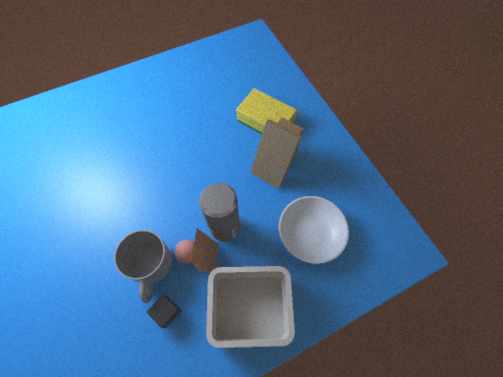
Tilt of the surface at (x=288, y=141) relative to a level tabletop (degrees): 67°
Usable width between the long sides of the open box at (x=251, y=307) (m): 0.089 metres
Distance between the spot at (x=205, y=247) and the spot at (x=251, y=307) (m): 0.118 metres
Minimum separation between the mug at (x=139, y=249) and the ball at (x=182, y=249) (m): 0.007 metres
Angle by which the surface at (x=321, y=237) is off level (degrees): 0°
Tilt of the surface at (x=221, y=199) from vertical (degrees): 90°
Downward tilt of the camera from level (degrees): 65°
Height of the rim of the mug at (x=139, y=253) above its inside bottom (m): 0.060 metres
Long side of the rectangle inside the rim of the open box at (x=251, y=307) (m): 0.104 metres
